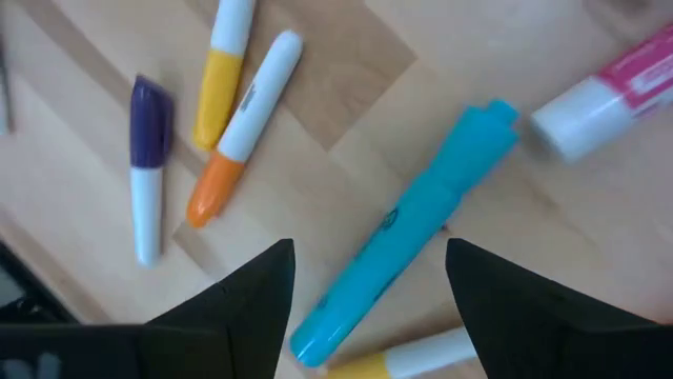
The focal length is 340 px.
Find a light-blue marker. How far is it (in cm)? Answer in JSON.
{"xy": [405, 237], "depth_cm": 11.4}
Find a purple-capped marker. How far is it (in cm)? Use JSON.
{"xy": [148, 179], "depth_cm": 14.8}
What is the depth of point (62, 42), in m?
0.150
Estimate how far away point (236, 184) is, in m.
0.144
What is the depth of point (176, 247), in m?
0.163
